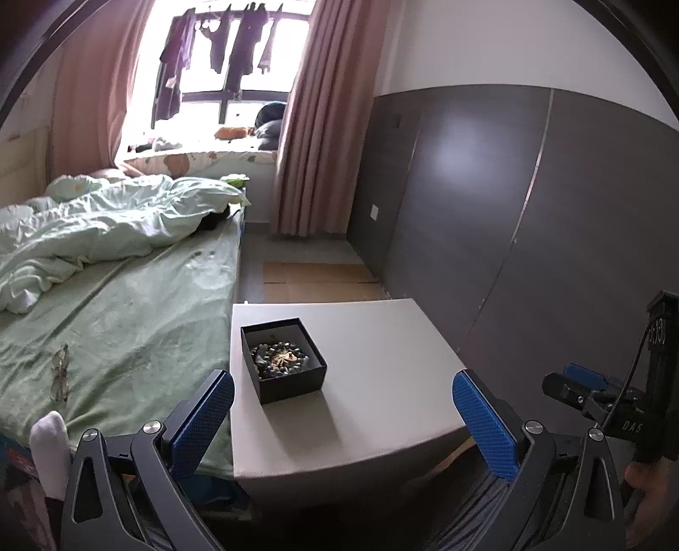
From where the picture was taken, the surface at (169, 208) is about 0.725 meters away.
In camera coordinates, the white counter near (382, 381) has a depth of 0.421 meters.
Looking at the surface at (214, 471) and the surface at (144, 398), the camera sits closer to the surface at (214, 471).
From the camera, the surface at (351, 101) is more distant than the surface at (338, 490) by 1.002 meters.
Of the pair the surface at (173, 351) and the surface at (299, 187), the one farther out is the surface at (299, 187).
Measured in 3D, the distance from the white counter near (382, 381) to the surface at (144, 398) is 0.390 meters.
The Euclidean distance from the surface at (351, 101) to the surface at (169, 208) measures 1.365 meters.
